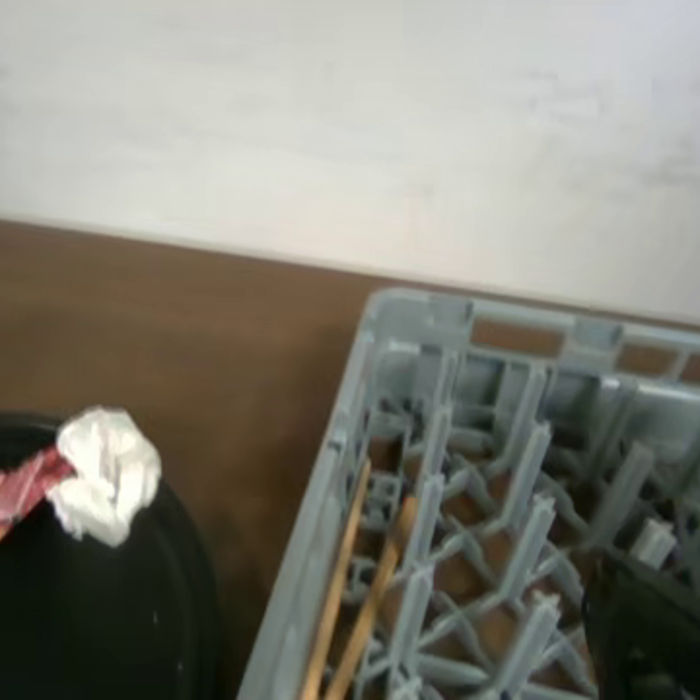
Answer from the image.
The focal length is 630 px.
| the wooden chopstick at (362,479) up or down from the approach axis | down |
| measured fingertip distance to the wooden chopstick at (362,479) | 12.8 inches |
